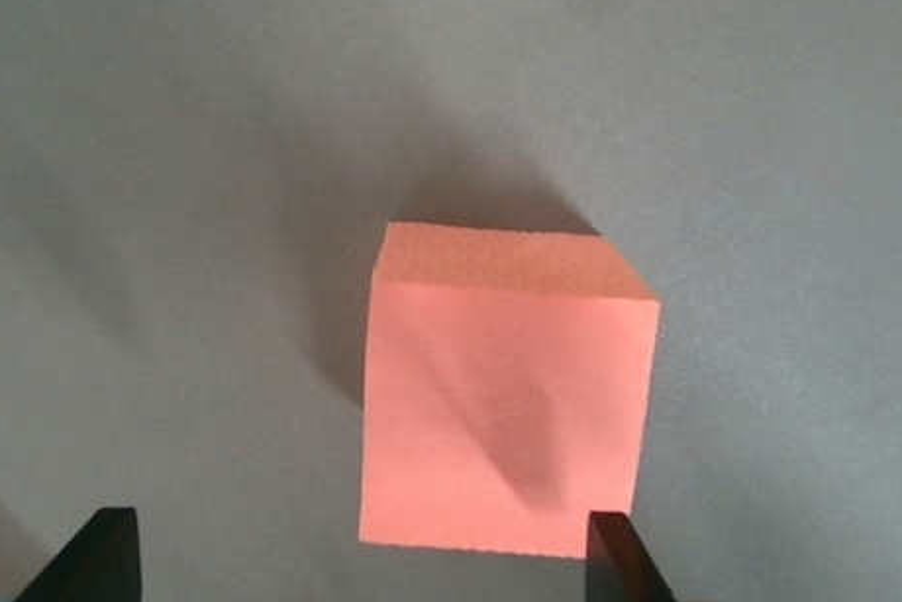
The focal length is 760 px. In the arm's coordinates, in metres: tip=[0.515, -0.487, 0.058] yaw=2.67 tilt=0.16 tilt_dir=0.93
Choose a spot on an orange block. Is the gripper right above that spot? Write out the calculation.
Orange block: pixel (506, 387)
Going straight down, the gripper lands at: (364, 541)
Offset right in the picture: about 0.031 m
Offset up in the picture: about 0.037 m
Picture right, in the arm's axes = (cos(yaw), sin(yaw)) = (cos(2.67), sin(2.67)) = (-0.891, 0.454)
Picture up, in the arm's axes = (-sin(yaw), cos(yaw)) = (-0.454, -0.891)
Move = offset right * picture right + offset up * picture up = 0.031 * (-0.891, 0.454) + 0.037 * (-0.454, -0.891) = (-0.044, -0.019) m
Target = tip + move = (0.515, -0.487) + (-0.044, -0.019) = (0.471, -0.506) m
Length of the move = sqrt((-0.044)^2 + (-0.019)^2) = 0.048 m
Lined up (within 0.02 m)? 0.048 >= 0.02, so no
